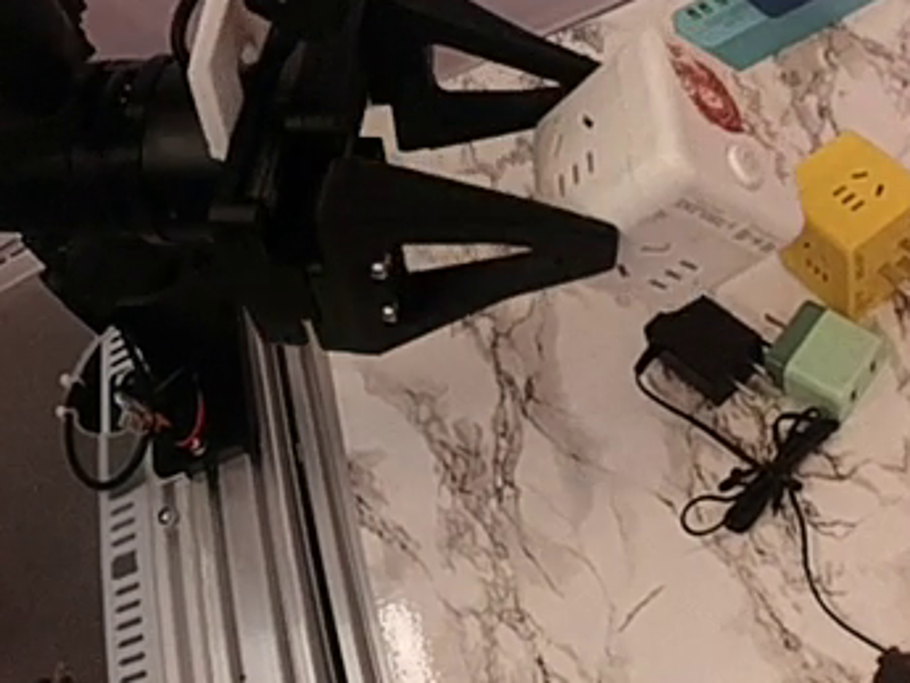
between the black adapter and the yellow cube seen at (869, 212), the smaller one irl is the black adapter.
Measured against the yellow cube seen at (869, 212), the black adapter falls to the left in the image.
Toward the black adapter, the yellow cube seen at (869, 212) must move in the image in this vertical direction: down.
